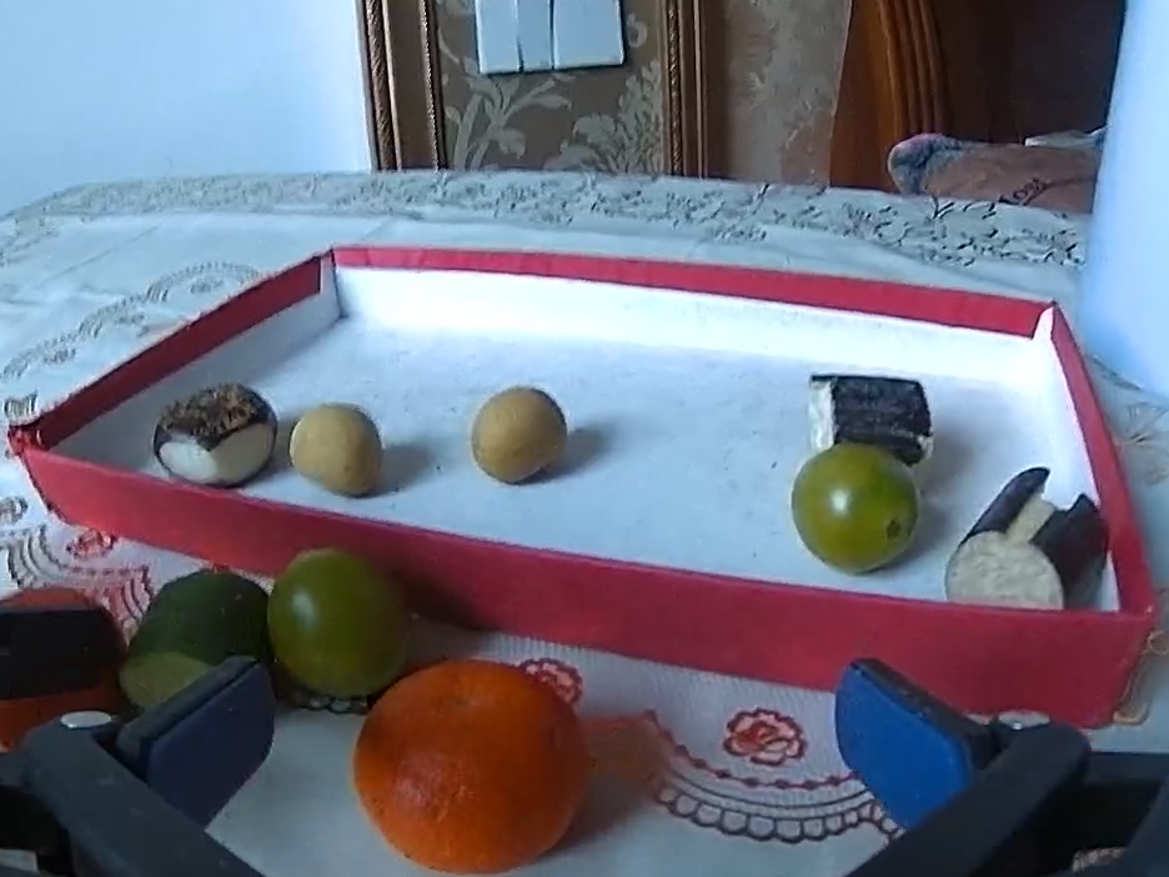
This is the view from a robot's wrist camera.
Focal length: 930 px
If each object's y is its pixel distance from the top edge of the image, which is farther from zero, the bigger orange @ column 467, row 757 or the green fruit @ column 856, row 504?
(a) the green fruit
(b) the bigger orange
b

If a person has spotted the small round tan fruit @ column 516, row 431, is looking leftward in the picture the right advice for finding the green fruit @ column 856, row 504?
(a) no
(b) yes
a

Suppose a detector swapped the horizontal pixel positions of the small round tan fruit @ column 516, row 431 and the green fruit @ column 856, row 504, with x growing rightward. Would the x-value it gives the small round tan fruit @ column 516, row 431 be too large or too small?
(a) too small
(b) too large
b

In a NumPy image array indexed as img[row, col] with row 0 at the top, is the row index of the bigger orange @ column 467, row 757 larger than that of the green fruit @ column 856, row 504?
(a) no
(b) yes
b

